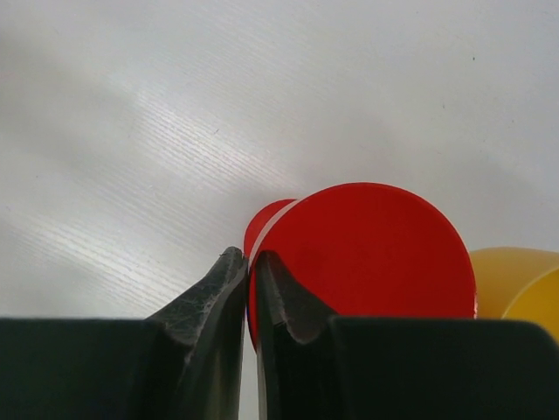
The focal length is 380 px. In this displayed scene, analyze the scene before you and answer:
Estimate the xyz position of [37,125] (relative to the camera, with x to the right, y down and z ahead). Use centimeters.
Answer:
(-18.6, -6.5, 27.7)

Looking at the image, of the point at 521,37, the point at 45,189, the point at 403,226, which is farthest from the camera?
the point at 521,37

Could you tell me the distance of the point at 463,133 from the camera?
0.312 meters

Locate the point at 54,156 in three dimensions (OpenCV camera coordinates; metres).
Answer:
(-0.174, -0.042, 0.279)

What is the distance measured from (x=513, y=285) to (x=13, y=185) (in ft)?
1.068

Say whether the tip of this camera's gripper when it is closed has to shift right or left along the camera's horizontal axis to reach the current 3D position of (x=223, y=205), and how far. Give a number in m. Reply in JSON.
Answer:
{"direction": "left", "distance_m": 0.033}

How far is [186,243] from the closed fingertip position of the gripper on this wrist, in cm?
15.8

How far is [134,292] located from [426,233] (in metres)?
0.233

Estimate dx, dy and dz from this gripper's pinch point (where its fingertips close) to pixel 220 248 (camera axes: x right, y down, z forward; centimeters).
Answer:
(-3.5, 1.3, 14.8)

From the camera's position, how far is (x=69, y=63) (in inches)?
10.89

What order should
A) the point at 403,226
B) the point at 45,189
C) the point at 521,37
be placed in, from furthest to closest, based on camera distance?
1. the point at 521,37
2. the point at 45,189
3. the point at 403,226

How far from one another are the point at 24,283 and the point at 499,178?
15.38 inches

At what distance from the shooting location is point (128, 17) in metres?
0.279

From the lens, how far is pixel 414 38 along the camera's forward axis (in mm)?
303

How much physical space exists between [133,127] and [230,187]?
8.8cm

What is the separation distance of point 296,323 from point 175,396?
0.116 ft

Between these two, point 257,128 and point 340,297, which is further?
point 257,128

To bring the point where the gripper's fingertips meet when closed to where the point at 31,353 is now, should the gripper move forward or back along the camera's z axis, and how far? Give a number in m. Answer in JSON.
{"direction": "back", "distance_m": 0.118}

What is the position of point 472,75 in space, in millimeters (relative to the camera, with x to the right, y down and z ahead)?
(155, -108, 310)

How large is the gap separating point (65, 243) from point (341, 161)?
0.227 meters

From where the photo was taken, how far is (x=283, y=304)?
0.282ft

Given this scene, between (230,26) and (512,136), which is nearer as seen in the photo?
(230,26)

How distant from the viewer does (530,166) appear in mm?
320

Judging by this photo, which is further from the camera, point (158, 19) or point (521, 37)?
point (521, 37)

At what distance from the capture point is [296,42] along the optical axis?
294 millimetres

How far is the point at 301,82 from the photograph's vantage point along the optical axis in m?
0.296

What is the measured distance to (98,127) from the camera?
0.282 m
